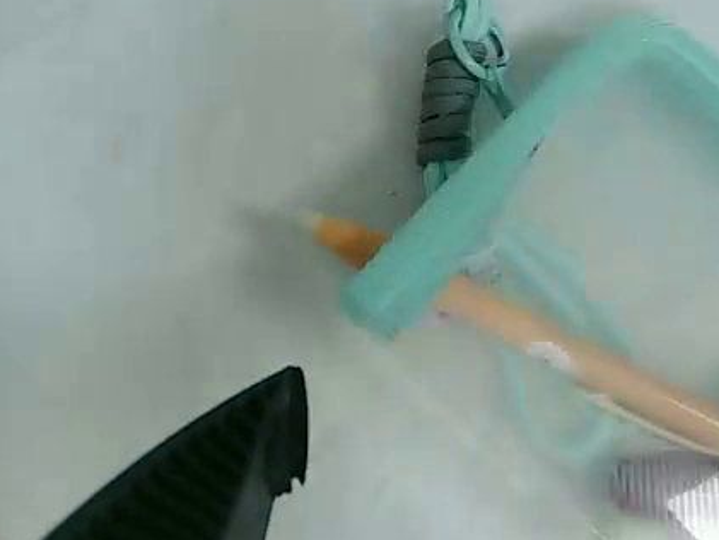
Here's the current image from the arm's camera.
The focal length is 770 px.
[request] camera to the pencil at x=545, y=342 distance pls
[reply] 22.6 centimeters
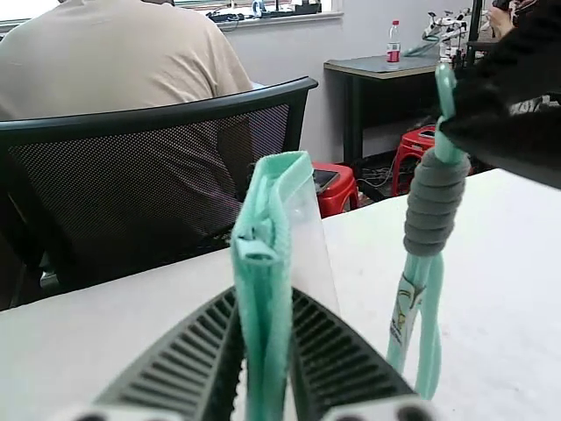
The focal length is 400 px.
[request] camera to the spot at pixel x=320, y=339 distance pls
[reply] 10.4 centimeters
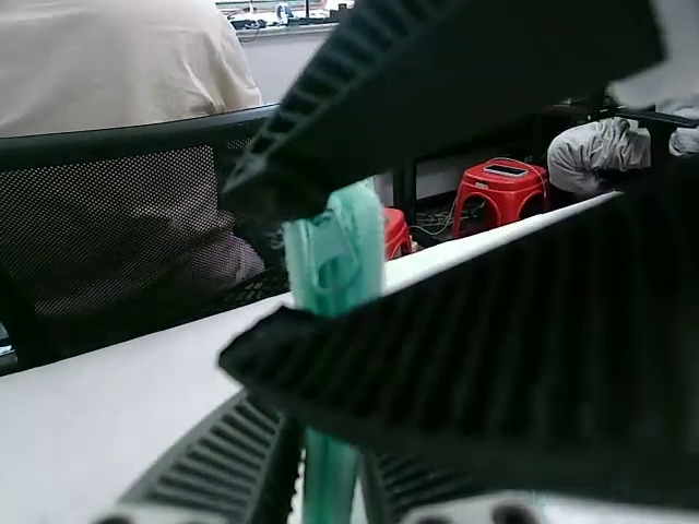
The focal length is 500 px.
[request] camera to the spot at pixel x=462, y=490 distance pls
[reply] 7.9 centimeters
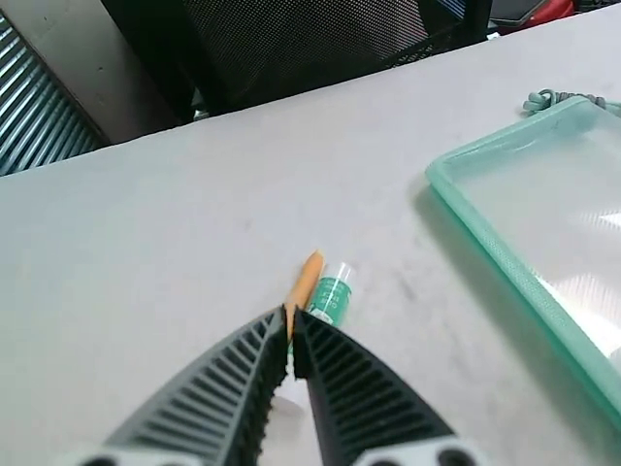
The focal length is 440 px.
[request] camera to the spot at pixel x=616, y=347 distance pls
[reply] 18.1 centimeters
